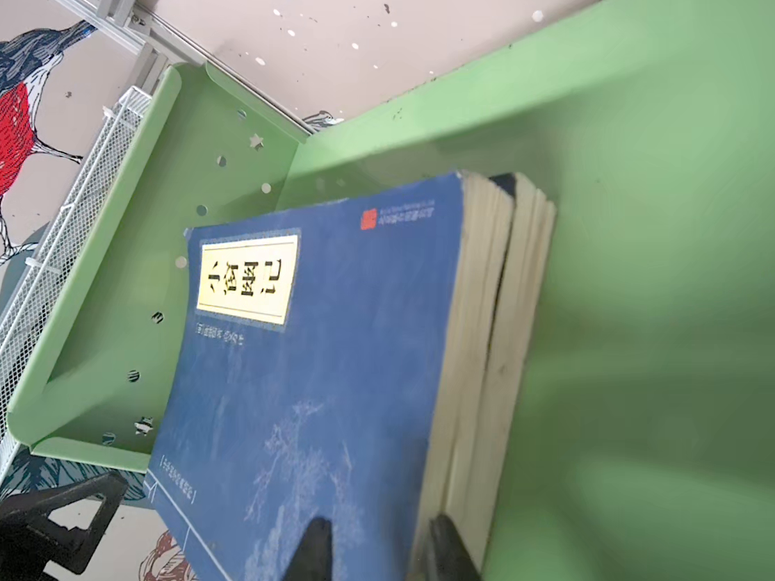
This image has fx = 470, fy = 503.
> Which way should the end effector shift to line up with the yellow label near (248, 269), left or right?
The yellow label near (248, 269) is positioned to the gripper's left.
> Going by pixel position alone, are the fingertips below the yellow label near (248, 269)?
Yes.
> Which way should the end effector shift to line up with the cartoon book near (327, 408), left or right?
The cartoon book near (327, 408) is positioned to the gripper's left.
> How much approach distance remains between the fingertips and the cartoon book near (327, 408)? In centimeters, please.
Moving straight along its axis, the tool tip reaches the level of the cartoon book near (327, 408) after 3.9 cm.
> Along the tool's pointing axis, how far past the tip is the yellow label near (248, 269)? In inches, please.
In the pointing direction, the distance still to close between the jaws and the yellow label near (248, 269) is 4.4 in.
